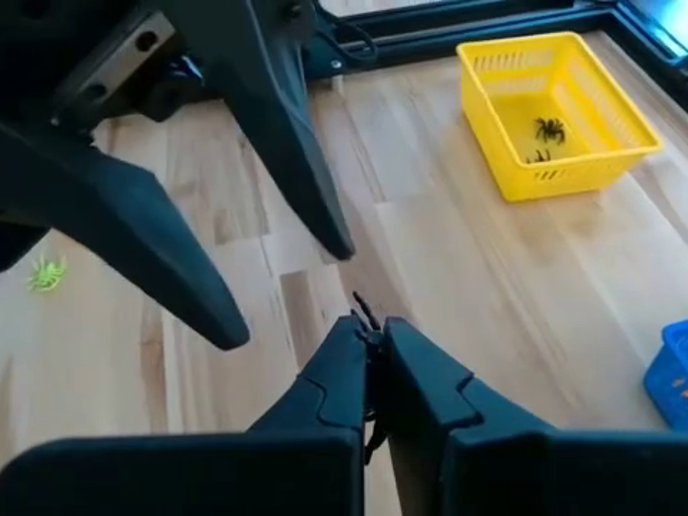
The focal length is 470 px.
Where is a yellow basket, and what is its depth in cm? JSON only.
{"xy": [621, 118], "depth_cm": 37.0}
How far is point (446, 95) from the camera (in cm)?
46.1
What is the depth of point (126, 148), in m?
0.431
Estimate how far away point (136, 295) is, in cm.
34.5
